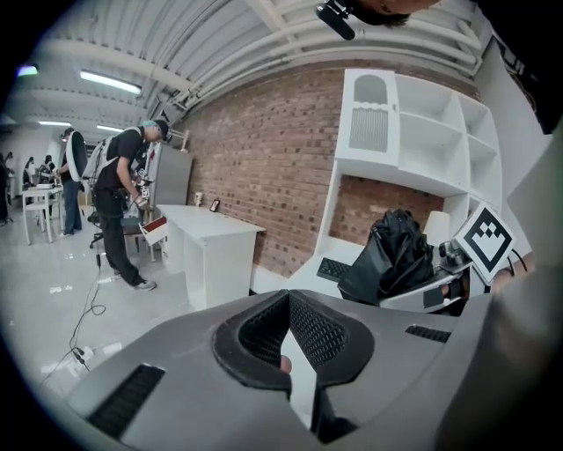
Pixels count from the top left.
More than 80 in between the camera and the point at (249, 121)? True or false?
False.
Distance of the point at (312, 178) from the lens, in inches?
~38.5 in.
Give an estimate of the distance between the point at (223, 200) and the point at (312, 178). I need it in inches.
~41.8 in.
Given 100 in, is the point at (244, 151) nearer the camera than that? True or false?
True.
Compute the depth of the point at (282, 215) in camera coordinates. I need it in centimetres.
~111.0 cm.
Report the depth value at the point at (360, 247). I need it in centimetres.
~77.6 cm.
